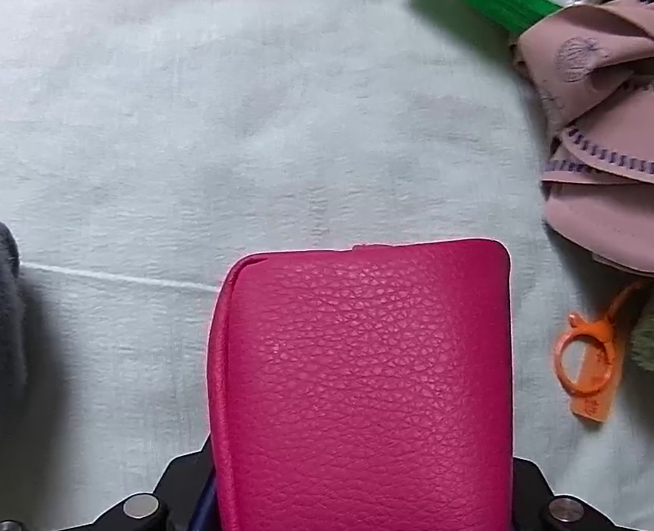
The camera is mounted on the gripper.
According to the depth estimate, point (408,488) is 7.2 cm from the camera.
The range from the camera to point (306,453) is 7.7 cm.
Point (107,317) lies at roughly 12.5 cm from the camera.
